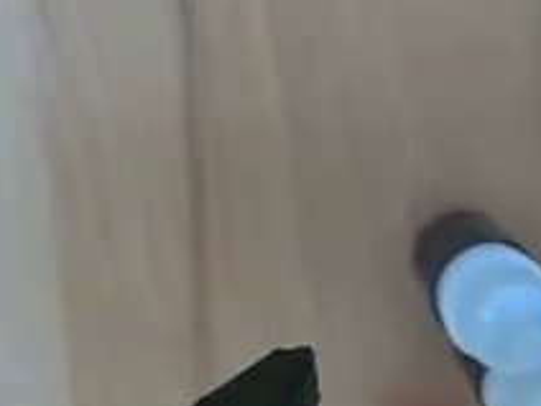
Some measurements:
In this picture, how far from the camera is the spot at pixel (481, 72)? 14.7 centimeters
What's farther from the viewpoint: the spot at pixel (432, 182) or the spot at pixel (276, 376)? The spot at pixel (432, 182)
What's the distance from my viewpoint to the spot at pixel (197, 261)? 15.6 centimeters
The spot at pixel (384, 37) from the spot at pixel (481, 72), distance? 1.9 centimeters
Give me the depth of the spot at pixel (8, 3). 14.8 centimeters
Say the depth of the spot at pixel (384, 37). 14.7 centimeters
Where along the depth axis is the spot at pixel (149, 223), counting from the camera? 15.5 centimeters
